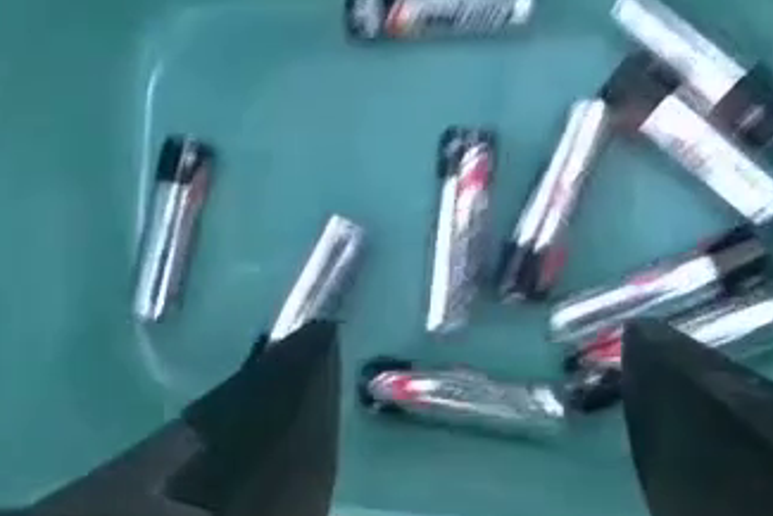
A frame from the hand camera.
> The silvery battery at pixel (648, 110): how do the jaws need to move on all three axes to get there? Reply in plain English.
1.8 inches right, 0.7 inches up and 3.2 inches forward from the fingertips.
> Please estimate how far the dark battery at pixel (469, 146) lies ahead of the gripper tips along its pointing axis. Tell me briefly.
Still 3.5 inches.
